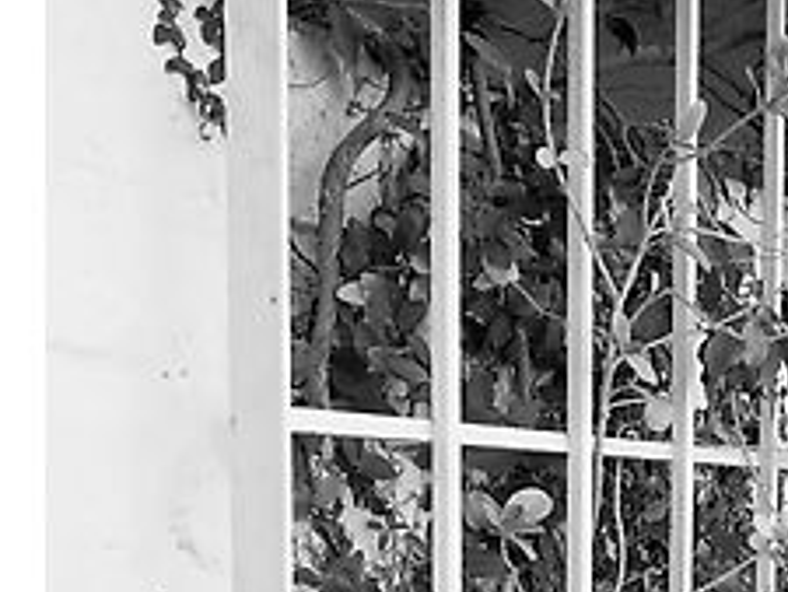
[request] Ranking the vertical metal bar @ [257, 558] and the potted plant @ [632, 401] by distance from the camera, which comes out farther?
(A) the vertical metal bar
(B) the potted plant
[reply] (B) the potted plant
